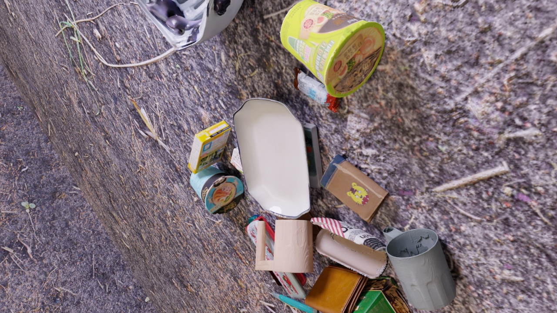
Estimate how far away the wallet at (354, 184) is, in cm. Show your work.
Opposite edges: (327, 167), (378, 208)
Actual size ≈ 11.7 cm
Size in pixels = sqrt((378 - 327)^2 + (208 - 167)^2) = 65 px
Focal length ≈ 400 px
Depth = focal length * actual size / size in pixels = 400 * 11.7 / 65 = 72.0 cm
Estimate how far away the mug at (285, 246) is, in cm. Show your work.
Opposite edges: (256, 246), (313, 246)
Actual size ≈ 11.9 cm
Size in pixels = 313 - 256 = 57 px
Depth = focal length * actual size / size in pixels = 400 * 11.9 / 57 = 83.5 cm
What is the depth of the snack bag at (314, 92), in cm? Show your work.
Opposite edges: (294, 78), (339, 106)
Actual size ≈ 9.0 cm
Size in pixels = sqrt((339 - 294)^2 + (106 - 78)^2) = 53 px
Depth = focal length * actual size / size in pixels = 400 * 9.0 / 53 = 67.9 cm
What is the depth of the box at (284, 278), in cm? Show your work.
Opposite edges: (249, 218), (304, 298)
Actual size ≈ 22.8 cm
Size in pixels = sqrt((304 - 249)^2 + (298 - 218)^2) = 97 px
Depth = focal length * actual size / size in pixels = 400 * 22.8 / 97 = 94.0 cm
